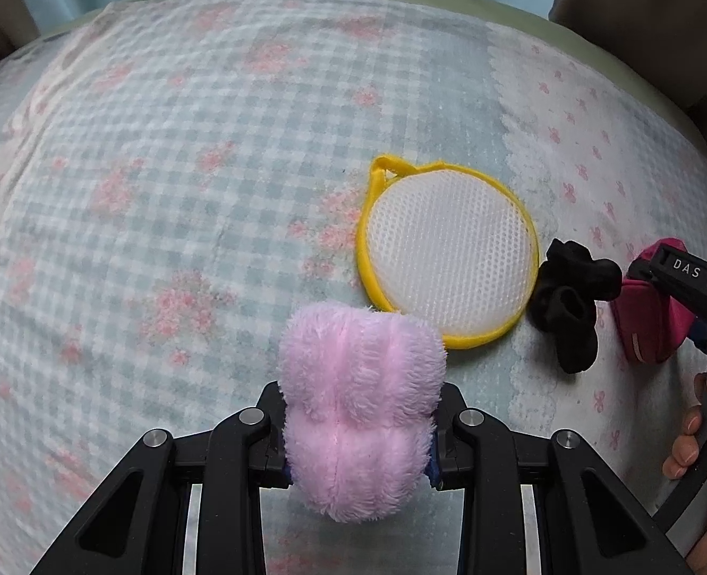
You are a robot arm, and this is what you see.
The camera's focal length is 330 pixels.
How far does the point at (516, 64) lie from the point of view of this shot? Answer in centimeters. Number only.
22.7

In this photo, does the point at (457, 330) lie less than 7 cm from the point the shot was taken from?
no

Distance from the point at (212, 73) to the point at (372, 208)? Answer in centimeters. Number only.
18.0

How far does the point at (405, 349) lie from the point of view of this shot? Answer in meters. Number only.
0.080

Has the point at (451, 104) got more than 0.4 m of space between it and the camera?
no

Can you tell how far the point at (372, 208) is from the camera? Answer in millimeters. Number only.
168

